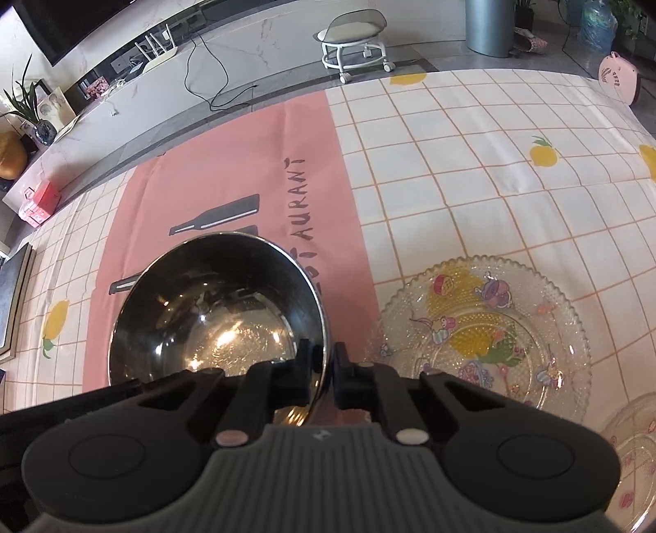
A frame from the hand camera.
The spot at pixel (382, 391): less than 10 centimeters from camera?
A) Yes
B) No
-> A
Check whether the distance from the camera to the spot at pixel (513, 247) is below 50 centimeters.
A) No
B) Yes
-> B
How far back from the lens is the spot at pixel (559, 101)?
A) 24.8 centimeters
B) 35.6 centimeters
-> A
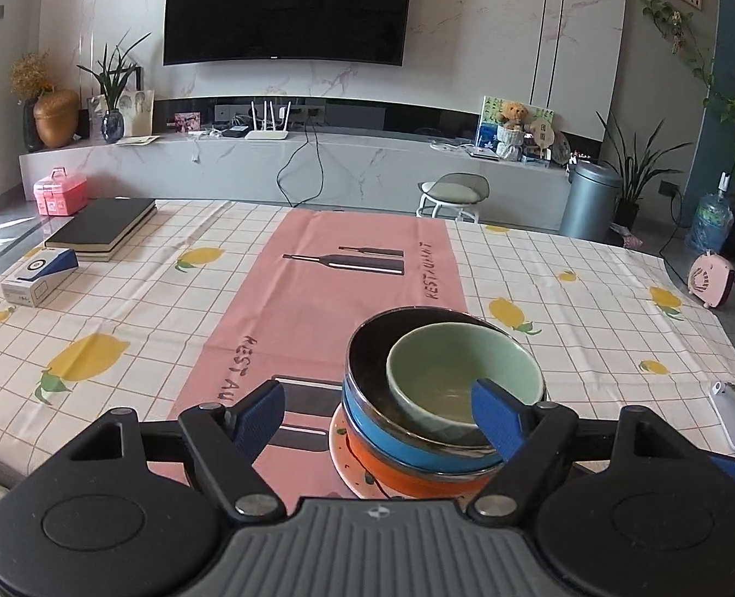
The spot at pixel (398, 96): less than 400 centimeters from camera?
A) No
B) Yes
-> B
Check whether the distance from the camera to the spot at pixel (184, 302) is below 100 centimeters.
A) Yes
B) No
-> A
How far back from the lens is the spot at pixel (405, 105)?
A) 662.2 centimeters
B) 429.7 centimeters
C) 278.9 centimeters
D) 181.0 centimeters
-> D
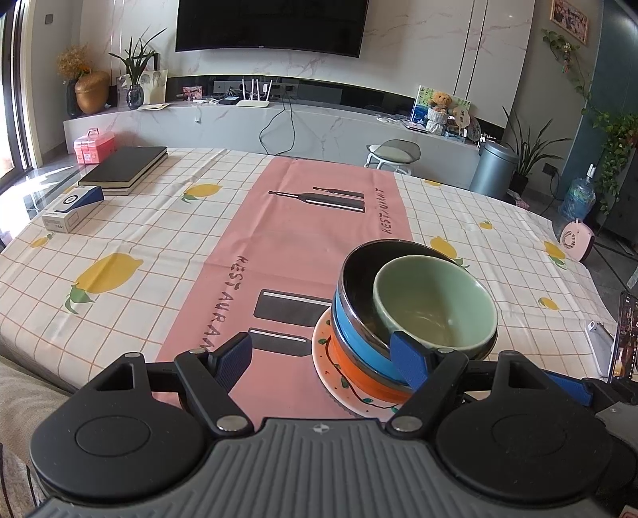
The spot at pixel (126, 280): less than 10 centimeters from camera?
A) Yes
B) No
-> B
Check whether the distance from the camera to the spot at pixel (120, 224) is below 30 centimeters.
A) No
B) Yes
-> A
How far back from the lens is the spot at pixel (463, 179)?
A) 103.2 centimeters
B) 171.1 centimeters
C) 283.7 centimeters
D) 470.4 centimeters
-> B
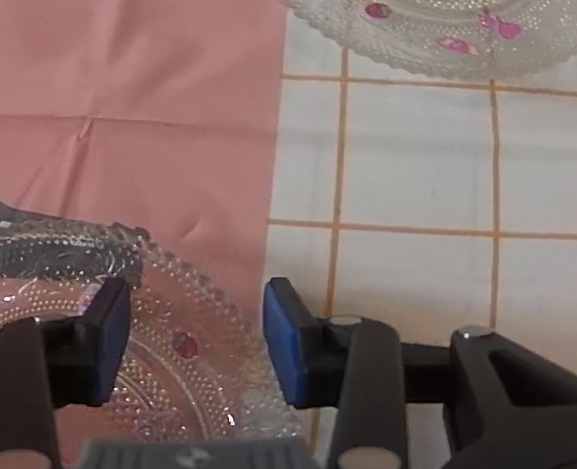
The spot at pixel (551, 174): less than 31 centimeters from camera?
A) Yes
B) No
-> A
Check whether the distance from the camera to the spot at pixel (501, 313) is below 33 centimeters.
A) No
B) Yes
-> B
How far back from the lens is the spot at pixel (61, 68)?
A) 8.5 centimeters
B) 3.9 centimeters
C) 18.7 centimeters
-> C
